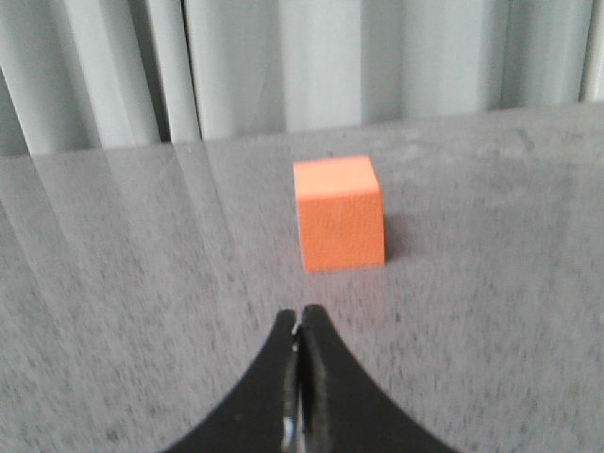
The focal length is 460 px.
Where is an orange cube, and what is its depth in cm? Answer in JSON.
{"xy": [338, 212], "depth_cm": 31.7}
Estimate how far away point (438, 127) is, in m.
0.61
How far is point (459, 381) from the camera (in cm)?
23.6
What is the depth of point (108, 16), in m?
0.59
